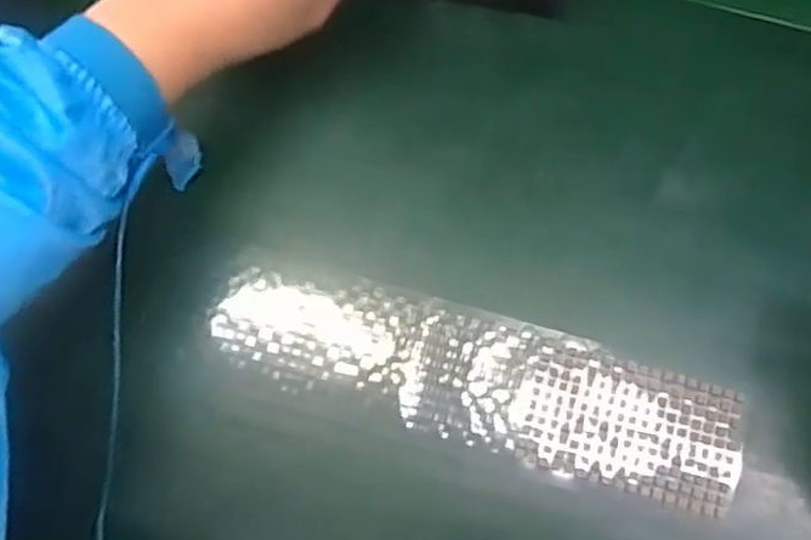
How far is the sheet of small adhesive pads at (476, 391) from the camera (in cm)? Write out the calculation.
Edges: (222, 292), (743, 467)
Real span ~ 26.8 cm
Span in the image = sqrt((743 - 222)**2 + (467 - 292)**2) = 550 px
Focal length ~ 740 px
Depth = focal length * real span / span in the image = 740 * 26.8 / 550 = 36.1 cm
